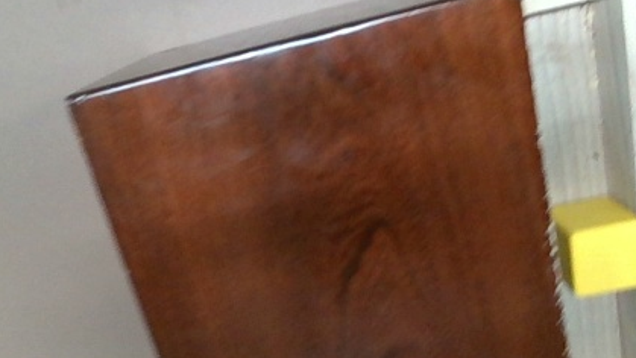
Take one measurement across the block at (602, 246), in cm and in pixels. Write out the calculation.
Actual span ≈ 6.5 cm
Opposite edges: (595, 198), (609, 293)
Apparent span = sqrt((609 - 595)^2 + (293 - 198)^2) = 96 px
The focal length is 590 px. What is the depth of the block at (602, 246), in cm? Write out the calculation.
Depth = focal length * actual span / apparent span = 590 * 6.5 / 96 = 39.9 cm
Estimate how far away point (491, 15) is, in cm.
30.9
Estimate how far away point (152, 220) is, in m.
0.350
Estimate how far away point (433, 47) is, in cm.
31.5
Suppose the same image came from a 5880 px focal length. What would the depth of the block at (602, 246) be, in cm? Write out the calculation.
Depth = focal length * actual span / apparent span = 5880 * 6.5 / 96 = 398.1 cm
